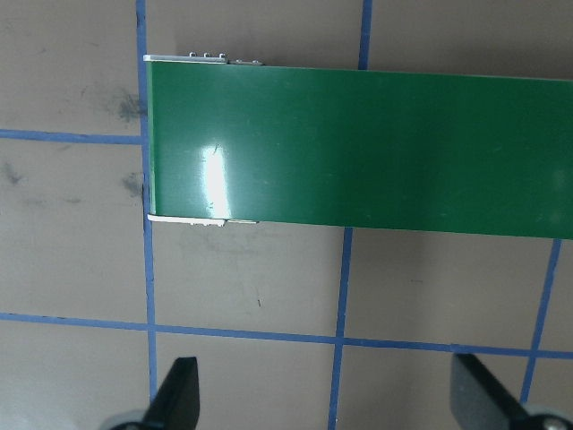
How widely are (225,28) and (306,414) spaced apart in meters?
0.486

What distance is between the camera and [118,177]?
1.608 feet

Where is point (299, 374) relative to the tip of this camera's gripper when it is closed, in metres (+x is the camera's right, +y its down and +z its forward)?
(0.000, 0.150, 0.376)

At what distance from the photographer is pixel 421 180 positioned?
0.400 meters

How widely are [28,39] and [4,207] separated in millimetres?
201

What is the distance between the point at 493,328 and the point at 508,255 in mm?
94

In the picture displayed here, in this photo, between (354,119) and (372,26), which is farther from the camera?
(372,26)

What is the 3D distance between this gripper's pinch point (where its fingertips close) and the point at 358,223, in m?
0.262

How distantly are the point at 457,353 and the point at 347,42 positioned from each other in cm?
39.4

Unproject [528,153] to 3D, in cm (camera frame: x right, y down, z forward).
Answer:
(22.5, -5.7, 39.1)

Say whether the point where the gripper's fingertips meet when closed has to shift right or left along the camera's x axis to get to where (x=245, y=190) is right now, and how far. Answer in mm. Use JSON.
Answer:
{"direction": "left", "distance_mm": 56}

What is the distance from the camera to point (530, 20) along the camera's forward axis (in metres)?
0.428

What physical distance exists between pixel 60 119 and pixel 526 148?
499 mm

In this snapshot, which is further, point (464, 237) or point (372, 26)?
point (464, 237)

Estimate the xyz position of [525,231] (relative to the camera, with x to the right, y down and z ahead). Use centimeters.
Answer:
(23.0, 1.7, 40.5)

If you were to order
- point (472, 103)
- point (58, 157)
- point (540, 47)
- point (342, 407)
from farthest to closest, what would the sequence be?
1. point (342, 407)
2. point (58, 157)
3. point (540, 47)
4. point (472, 103)

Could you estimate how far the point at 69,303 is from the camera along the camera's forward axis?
531mm

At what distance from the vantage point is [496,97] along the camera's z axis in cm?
38.1

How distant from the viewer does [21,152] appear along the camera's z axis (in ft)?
1.607

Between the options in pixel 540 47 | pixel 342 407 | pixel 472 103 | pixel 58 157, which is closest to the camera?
pixel 472 103

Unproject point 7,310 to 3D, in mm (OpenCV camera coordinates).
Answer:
(-370, 126, 539)

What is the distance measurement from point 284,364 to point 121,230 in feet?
0.869

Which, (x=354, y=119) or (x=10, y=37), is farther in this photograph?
(x=10, y=37)

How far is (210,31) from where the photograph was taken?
1.470 feet

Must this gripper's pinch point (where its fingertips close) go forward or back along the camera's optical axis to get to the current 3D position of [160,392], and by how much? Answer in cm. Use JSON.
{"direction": "back", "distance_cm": 4.0}

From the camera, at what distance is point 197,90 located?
39.4cm

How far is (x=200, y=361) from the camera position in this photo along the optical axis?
0.540 metres
